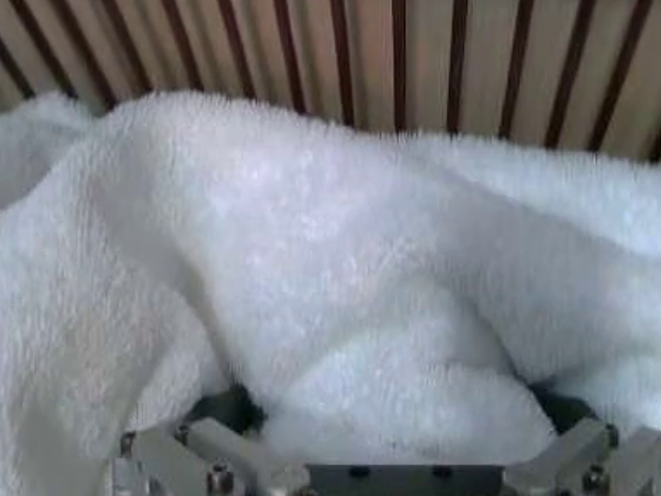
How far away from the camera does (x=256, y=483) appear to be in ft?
0.434

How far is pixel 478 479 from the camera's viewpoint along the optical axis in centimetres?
13.7

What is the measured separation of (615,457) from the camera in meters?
0.139

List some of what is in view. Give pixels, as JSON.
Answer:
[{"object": "towel", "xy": [371, 294]}]

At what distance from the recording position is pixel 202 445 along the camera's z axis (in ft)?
0.496

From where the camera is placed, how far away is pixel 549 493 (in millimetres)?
124
